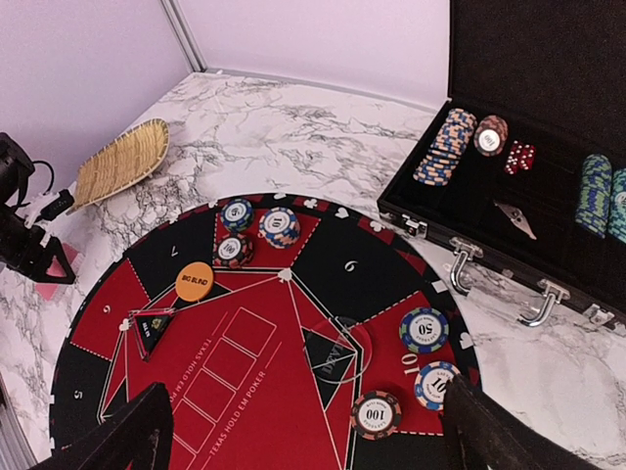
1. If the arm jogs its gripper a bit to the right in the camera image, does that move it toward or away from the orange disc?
away from
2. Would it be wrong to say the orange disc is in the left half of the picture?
no
